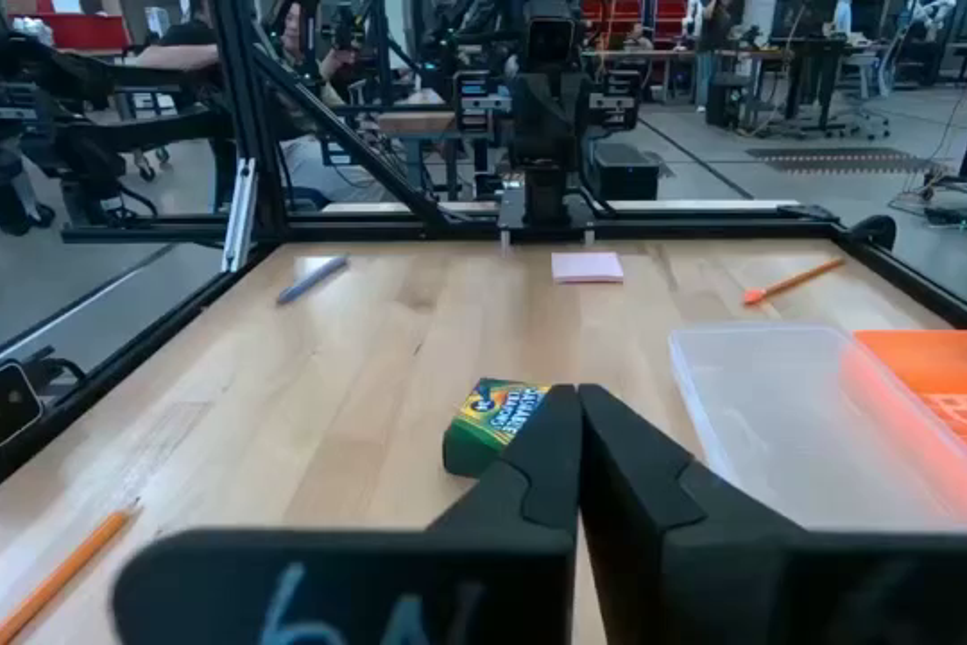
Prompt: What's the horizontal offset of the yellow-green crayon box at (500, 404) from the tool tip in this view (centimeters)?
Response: 2.2 centimeters to the left

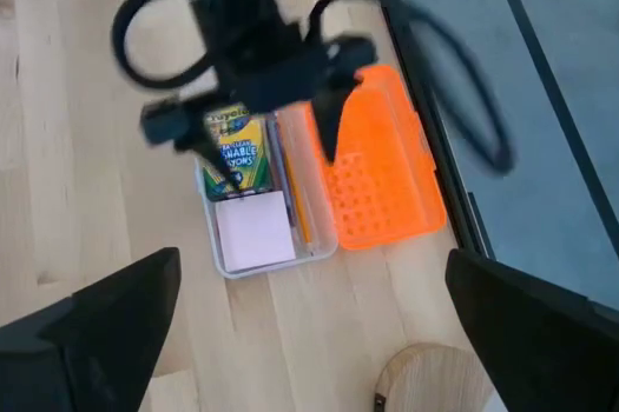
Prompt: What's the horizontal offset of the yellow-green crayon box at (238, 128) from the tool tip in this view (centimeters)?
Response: 4.9 centimeters to the left

